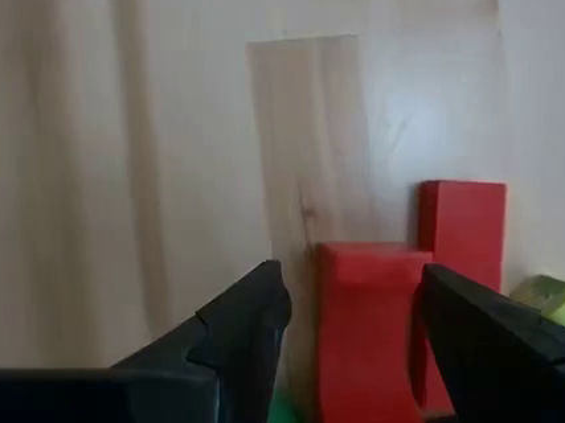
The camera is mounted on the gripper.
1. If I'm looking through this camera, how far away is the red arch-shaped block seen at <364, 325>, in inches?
4.8 in
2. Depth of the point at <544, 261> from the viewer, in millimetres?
148 mm
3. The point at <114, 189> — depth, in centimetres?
14.5 cm
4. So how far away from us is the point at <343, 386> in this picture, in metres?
0.123 m
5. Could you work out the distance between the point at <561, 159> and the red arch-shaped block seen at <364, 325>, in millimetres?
97 mm
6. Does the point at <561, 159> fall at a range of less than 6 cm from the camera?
Nope
